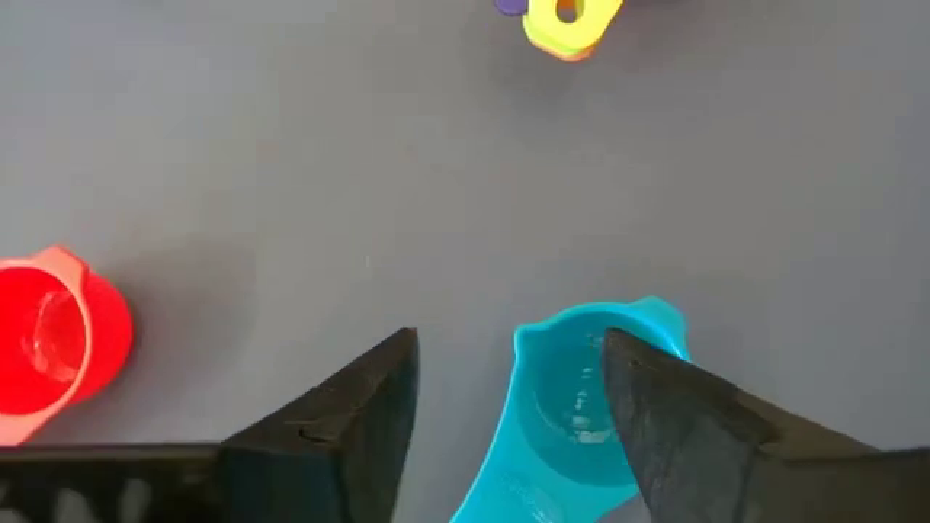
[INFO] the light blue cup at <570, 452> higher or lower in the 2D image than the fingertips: lower
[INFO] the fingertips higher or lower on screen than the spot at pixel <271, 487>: higher
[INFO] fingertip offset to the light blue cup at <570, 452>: right by 3 centimeters, down by 8 centimeters, forward by 6 centimeters
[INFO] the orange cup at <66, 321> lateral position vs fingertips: left by 18 centimeters
